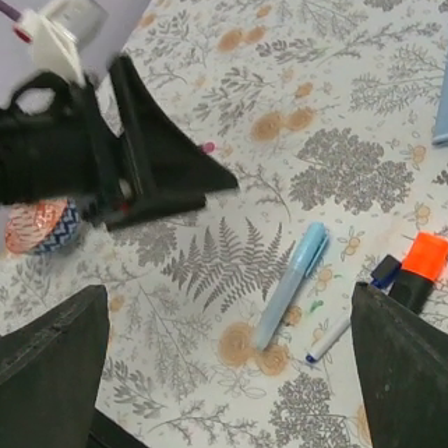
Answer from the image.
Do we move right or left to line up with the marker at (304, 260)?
right
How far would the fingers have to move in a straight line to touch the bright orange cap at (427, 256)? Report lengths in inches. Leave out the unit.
11.3
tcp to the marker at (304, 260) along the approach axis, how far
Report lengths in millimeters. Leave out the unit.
194
